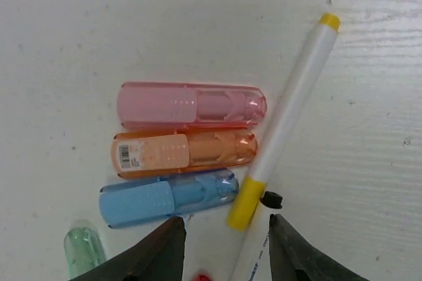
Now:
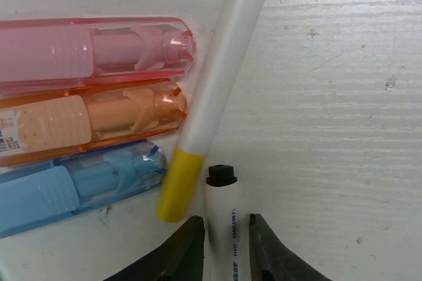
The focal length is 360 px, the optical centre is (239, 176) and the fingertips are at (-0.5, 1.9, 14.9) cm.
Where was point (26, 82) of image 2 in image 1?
[150, 123]
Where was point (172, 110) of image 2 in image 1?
[247, 149]
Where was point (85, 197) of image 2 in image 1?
[179, 205]
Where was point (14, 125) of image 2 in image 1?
[138, 150]
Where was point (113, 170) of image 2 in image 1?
[201, 188]
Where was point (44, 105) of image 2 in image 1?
[160, 139]
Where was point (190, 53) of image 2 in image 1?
[263, 112]
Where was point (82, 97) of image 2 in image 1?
[186, 135]
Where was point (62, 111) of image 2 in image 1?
[172, 143]
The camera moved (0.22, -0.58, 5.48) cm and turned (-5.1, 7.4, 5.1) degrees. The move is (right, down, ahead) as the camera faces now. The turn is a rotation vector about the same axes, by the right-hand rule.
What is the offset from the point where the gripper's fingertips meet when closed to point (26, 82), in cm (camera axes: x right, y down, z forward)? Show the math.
In image 1: (150, 123)
Lens distortion: small
With the camera's turn undone = (150, 123) rotated by (5.1, -7.4, -5.1) degrees = (91, 98)
Disparity in x = 91 - 26 = 65 px
Pixels from centre = 91 - 239 = -148 px
Depth = (focal length * move right - pixels from centre * move ahead) / disparity = (360 * 0.22 - (-148) * 5.48) / 65 = (79.2 - (-811.04)) / 65 = 890.24 / 65 = 13.7 cm
Right of the camera = (x - centre x) * depth / focal length = (26 - 239) * 13.7 / 360 = -8.1 cm
Down from the camera = (y - centre y) * depth / focal length = (82 - 176) * 13.7 / 360 = -3.6 cm
Offset = (right, down, depth) - fingertips = (-8.1, -3.6, 13.7) - (-0.5, 1.9, 14.9) = (-7.6, -5.5, -1.2) cm
If I closed now, would that point be between the fingertips? no
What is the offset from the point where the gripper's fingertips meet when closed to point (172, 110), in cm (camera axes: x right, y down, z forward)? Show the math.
In image 1: (247, 149)
Lens distortion: small
With the camera's turn undone = (247, 149) rotated by (5.1, -7.4, -5.1) degrees = (196, 118)
Disparity in x = 196 - 172 = 24 px
Pixels from centre = 196 - 239 = -43 px
Depth = (focal length * move right - pixels from centre * move ahead) / disparity = (360 * 0.22 - (-43) * 5.48) / 24 = (79.2 - (-235.64)) / 24 = 314.84 / 24 = 13.1 cm
Right of the camera = (x - centre x) * depth / focal length = (172 - 239) * 13.1 / 360 = -2.4 cm
Down from the camera = (y - centre y) * depth / focal length = (110 - 176) * 13.1 / 360 = -2.4 cm
Offset = (right, down, depth) - fingertips = (-2.4, -2.4, 13.1) - (-0.5, 1.9, 14.9) = (-1.9, -4.3, -1.8) cm
If I closed now, would that point be between the fingertips? no
